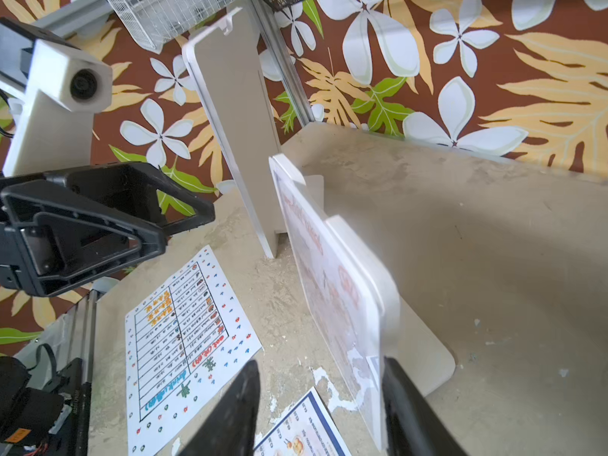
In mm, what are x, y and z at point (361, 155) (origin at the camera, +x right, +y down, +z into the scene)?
(127, -145, 547)

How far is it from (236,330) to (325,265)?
292 mm

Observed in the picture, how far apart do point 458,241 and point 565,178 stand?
0.161 metres

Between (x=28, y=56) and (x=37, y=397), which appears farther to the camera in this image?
(x=37, y=397)

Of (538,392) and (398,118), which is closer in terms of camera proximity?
(538,392)

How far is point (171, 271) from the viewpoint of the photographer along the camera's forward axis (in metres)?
0.581

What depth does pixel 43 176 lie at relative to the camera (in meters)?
0.183

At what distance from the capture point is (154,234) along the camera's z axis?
0.160m

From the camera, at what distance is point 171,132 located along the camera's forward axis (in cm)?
64.9

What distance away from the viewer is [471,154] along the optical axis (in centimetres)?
42.0

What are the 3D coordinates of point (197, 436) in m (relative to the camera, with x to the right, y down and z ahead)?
(-0.026, 0.048, 0.064)

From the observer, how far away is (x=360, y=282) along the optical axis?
11.0cm

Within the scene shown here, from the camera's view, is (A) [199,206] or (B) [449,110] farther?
(B) [449,110]

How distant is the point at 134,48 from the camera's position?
0.557 meters

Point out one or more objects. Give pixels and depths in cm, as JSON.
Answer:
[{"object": "white rack", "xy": [354, 252], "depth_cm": 11.9}]

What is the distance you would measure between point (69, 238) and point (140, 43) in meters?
0.511

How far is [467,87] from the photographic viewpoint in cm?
38.4

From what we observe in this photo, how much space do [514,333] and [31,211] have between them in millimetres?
386
